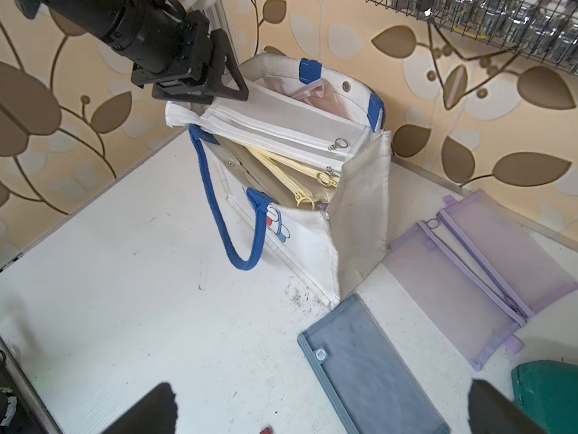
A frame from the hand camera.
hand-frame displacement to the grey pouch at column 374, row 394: right: 84 millimeters / down: 295 millimeters / forward: 220 millimeters
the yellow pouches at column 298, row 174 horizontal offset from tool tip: left: 26 millimeters
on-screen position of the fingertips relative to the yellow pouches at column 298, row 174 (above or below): below
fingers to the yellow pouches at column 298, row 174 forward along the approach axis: 306 millimeters
